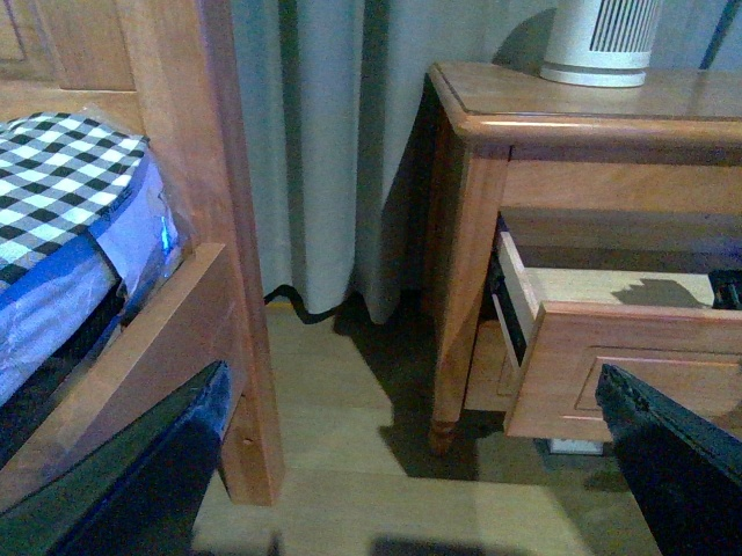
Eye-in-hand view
- How far is the drawer at <554, 338> from my fingertips?
1: 10 inches 2: 21 inches
- 1
